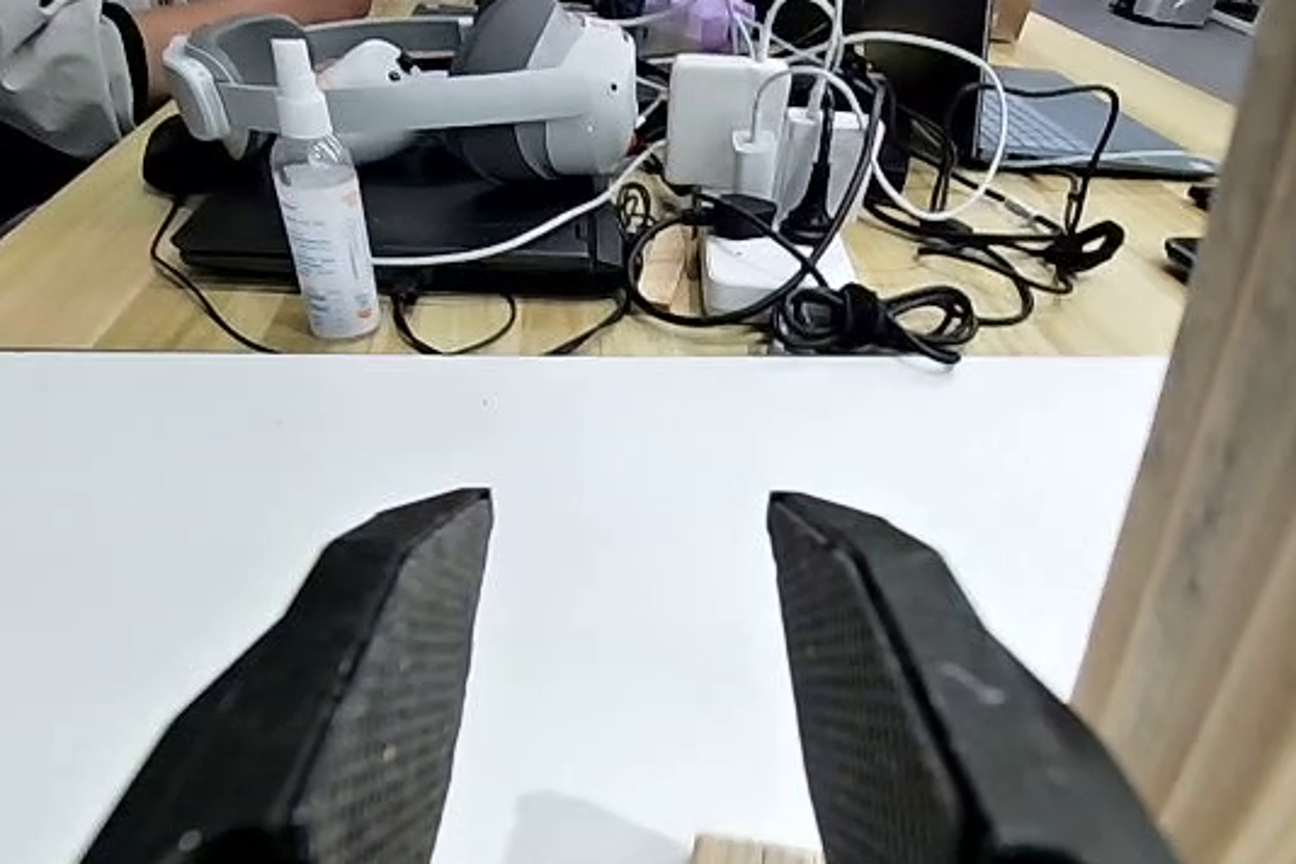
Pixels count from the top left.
**How far from the camera would you say the spray bottle is?
A) 0.731 m B) 0.354 m C) 0.508 m**
B

**For a two-finger grasp, how wide is the spray bottle?
A) 0.010 m B) 0.020 m C) 0.039 m**
C

